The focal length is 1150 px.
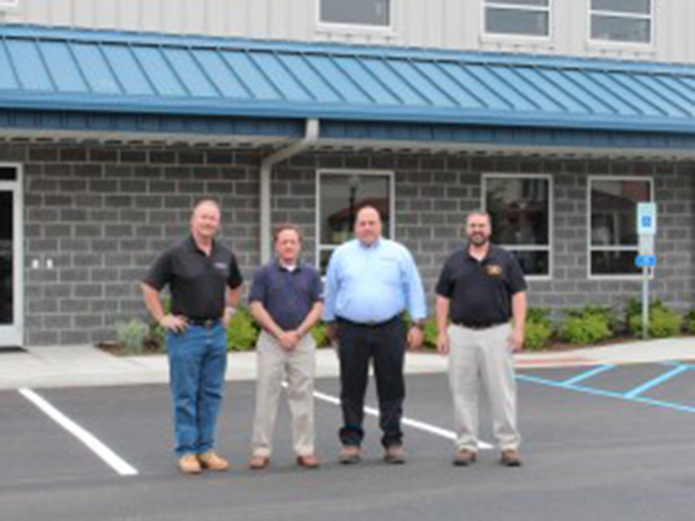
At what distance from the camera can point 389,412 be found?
8586 mm

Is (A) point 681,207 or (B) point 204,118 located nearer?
(B) point 204,118

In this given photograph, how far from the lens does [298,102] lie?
1622cm

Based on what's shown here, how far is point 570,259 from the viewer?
19625mm

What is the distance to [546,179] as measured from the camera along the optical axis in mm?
19562

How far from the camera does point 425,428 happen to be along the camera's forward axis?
33.6 ft

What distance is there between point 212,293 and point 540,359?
898 centimetres

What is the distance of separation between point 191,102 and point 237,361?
11.6ft

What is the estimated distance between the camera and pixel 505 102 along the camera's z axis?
699 inches

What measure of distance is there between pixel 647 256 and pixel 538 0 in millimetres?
5485

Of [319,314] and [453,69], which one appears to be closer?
[319,314]

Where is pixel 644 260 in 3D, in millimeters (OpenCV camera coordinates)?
(4627, 7, 17953)

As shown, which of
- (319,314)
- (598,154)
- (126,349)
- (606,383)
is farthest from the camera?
(598,154)

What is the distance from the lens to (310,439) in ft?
27.7

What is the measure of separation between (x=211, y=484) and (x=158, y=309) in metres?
1.36

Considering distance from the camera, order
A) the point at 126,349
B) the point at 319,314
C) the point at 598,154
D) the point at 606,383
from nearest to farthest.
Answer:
1. the point at 319,314
2. the point at 606,383
3. the point at 126,349
4. the point at 598,154

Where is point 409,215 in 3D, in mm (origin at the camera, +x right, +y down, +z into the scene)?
(1006, -725, 18641)

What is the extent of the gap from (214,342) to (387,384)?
134cm

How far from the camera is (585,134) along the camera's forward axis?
17.8 metres

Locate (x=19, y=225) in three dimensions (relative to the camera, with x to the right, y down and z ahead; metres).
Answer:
(-4.74, -0.51, 16.64)

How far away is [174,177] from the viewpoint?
17328mm

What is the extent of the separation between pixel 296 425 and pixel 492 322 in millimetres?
1640
